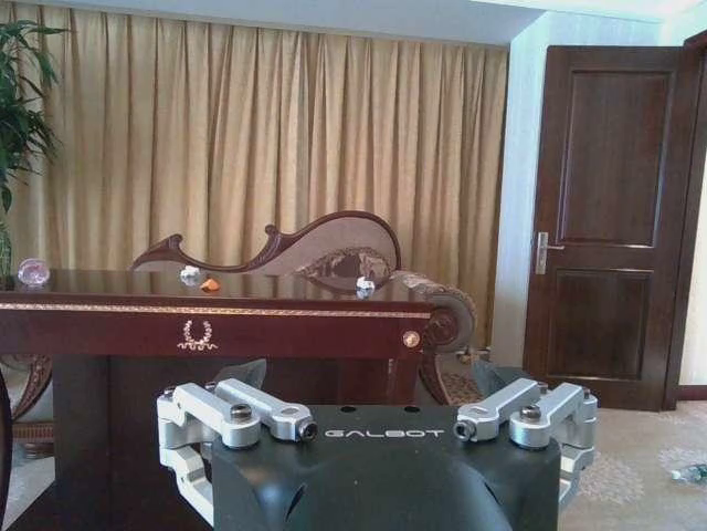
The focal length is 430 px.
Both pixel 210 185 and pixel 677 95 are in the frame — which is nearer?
pixel 677 95

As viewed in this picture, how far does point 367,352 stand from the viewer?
3.662ft

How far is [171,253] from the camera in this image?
8.441 feet

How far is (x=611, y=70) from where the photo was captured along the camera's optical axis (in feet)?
7.641

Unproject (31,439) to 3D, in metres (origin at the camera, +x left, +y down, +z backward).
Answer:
(1.273, 0.692, -1.717)

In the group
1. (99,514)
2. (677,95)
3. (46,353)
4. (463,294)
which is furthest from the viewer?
(677,95)

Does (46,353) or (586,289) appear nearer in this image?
(46,353)

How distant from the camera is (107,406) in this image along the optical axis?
1.447 meters

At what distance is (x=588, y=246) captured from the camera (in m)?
2.420

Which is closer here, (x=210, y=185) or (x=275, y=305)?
(x=275, y=305)

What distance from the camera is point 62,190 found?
116.32 inches

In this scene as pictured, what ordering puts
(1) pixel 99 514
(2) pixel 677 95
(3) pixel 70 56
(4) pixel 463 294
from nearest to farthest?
(1) pixel 99 514 < (4) pixel 463 294 < (2) pixel 677 95 < (3) pixel 70 56

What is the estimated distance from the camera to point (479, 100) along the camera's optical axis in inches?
129.86

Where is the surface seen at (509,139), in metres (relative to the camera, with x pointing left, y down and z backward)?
(-1.061, -0.841, -2.842)

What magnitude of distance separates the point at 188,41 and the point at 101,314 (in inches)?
103.10

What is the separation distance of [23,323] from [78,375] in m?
0.466

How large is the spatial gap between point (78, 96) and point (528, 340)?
330.7cm

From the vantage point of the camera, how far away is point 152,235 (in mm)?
3078

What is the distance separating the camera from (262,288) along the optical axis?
48.24 inches

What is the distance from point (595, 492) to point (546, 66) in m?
2.105

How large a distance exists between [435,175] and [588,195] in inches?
46.44

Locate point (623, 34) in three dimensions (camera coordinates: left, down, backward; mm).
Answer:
(-1615, -1367, -2523)

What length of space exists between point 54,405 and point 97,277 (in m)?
0.491
